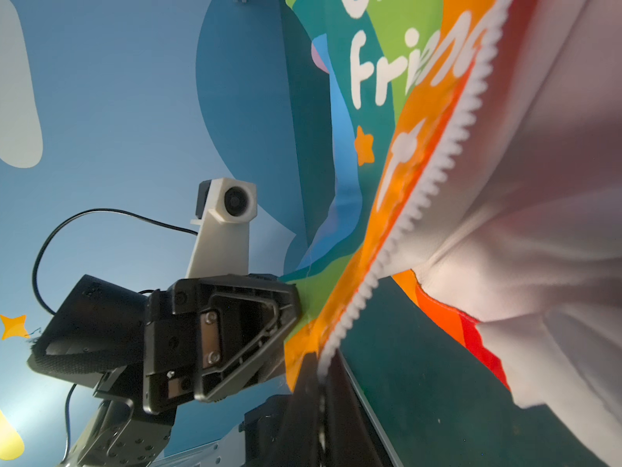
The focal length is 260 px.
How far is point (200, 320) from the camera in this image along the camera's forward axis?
0.527 feet

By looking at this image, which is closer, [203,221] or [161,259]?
[203,221]

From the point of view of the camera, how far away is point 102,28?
21.00 inches

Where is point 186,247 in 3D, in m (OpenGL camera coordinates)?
(-0.292, -0.028, -0.626)

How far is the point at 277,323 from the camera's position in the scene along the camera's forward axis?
0.142m

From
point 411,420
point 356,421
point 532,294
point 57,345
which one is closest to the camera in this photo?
point 356,421

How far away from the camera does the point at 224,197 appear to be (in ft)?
0.626

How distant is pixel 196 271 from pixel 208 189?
0.186 ft

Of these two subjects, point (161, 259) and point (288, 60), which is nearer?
point (288, 60)

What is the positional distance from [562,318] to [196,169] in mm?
648

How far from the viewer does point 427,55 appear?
0.098m

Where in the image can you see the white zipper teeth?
(424, 190)

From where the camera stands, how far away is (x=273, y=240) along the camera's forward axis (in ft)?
2.171

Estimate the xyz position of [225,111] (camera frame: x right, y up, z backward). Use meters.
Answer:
(-0.198, 0.266, -0.599)

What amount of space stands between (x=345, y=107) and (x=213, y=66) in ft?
1.815

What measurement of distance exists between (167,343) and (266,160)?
522 millimetres

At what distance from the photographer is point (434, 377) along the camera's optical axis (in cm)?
18.6

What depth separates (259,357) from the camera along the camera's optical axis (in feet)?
0.490
